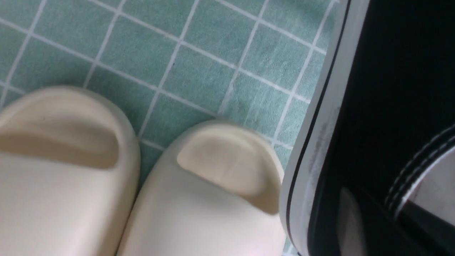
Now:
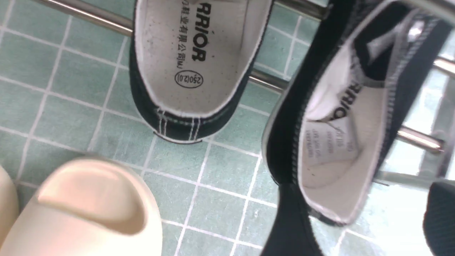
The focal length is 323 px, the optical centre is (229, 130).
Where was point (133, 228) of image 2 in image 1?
[268, 204]
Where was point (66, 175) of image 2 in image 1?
[201, 138]
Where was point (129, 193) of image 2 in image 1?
[262, 166]
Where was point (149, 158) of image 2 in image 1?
[279, 129]
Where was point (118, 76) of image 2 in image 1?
[257, 33]
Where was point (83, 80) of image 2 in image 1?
[221, 32]
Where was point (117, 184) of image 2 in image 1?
[251, 155]
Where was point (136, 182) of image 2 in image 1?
[273, 154]
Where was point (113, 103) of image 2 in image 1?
[249, 63]
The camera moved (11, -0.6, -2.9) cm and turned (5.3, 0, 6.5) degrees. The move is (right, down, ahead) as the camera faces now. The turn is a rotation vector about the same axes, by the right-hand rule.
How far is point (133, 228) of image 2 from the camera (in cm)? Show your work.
In image 1: (268, 204)
Lens distortion: small
With the camera's turn undone = (268, 204) rotated by (-5.3, 0, -6.5) degrees = (279, 231)
Disparity in x = 279 − 133 = 146 px
Pixels from centre = 279 − 229 = 50 px
Depth = (focal length × move right − pixels from centre × move ahead) / disparity = (323 × 11 − 50 × (-2.9)) / 146 = (3553 − (-145)) / 146 = 3698 / 146 = 25.3 cm
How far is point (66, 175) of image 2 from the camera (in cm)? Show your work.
In image 1: (201, 138)
Lens distortion: small
With the camera's turn undone = (201, 138) rotated by (-5.3, 0, -6.5) degrees = (204, 171)
Disparity in x = 204 − 66 = 138 px
Pixels from centre = 204 − 229 = -25 px
Depth = (focal length × move right − pixels from centre × move ahead) / disparity = (323 × 11 − (-25) × (-2.9)) / 138 = (3553 − 72.5) / 138 = 3480.5 / 138 = 25.2 cm
